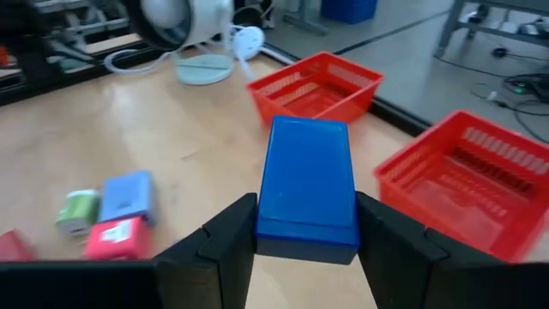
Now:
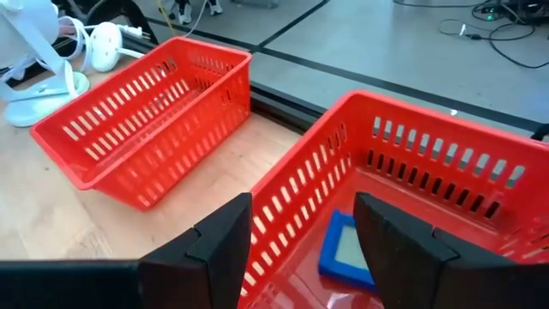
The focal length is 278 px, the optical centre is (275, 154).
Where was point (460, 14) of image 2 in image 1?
[491, 81]
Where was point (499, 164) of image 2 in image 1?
[528, 159]
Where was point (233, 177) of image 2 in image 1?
[359, 144]
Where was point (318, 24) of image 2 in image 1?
[360, 59]
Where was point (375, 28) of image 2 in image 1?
[411, 75]
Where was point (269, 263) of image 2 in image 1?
[394, 186]
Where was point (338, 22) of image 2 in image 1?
[378, 62]
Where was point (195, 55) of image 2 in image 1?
[335, 66]
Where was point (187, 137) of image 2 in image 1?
[342, 113]
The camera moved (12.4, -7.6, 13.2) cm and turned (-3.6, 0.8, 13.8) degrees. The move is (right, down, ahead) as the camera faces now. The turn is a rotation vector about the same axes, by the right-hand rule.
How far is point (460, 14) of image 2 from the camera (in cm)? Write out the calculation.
Same point in image 1: (491, 81)
Lens distortion: small
Corrected for the turn = (491, 81) rotated by (3.6, -0.8, -13.8) degrees = (464, 13)
Parallax in x = 464 - 460 = 4 px, too small to triangulate
Estimated depth ~ 192.3 cm
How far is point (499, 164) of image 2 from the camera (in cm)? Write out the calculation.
Same point in image 1: (528, 159)
Lens distortion: small
Corrected for the turn = (528, 159) rotated by (3.6, -0.8, -13.8) degrees = (515, 82)
Parallax in y = 82 - 164 = -82 px
Pixels from centre = 82 - 154 = -72 px
Depth = (focal length * move down - pixels from centre * move ahead) / parallax = (278 * (-7.6) - (-72) * 13.2) / (-82) = (-2112.8 - (-950.4)) / (-82) = -1162.4 / (-82) = 14.2 cm
